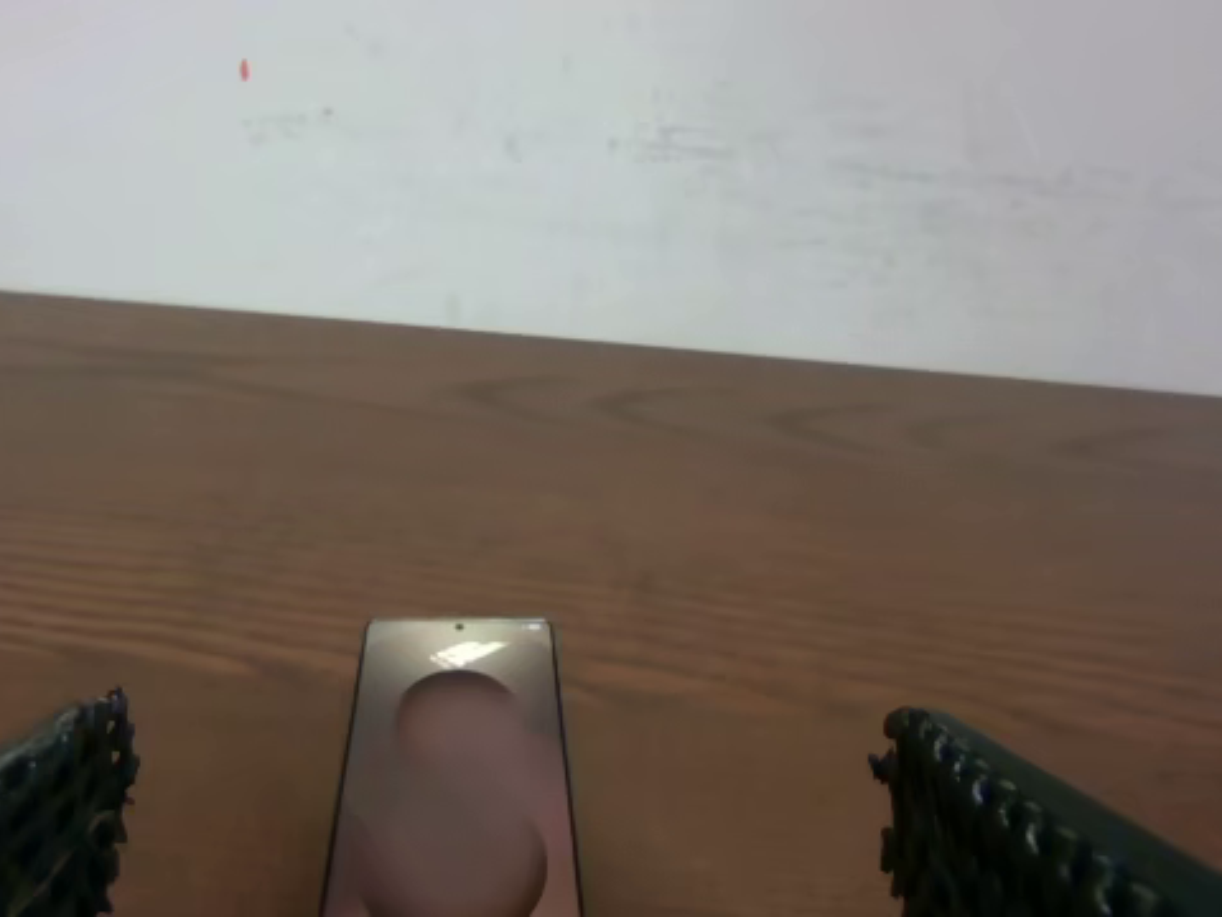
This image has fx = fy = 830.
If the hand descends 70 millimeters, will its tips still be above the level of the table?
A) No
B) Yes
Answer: B
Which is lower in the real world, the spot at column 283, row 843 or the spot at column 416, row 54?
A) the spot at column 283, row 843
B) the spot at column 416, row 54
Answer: A
